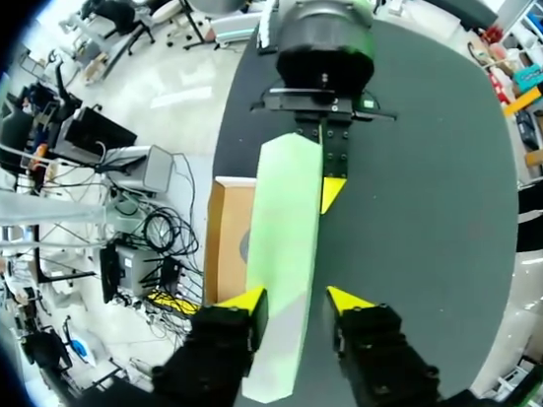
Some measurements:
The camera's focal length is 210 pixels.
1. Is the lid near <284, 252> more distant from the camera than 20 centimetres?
No
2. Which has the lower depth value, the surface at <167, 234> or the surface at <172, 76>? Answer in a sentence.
Depth-wise, of the surface at <167, 234> and the surface at <172, 76>, the nearer is the surface at <167, 234>.
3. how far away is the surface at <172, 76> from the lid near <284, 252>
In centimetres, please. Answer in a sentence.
In the real scene, the lid near <284, 252> and the surface at <172, 76> are separated by 184.0 centimetres, point to point.
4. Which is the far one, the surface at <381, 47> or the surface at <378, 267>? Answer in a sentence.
Depth comparison of the surface at <381, 47> and the surface at <378, 267>: the farther is the surface at <381, 47>.
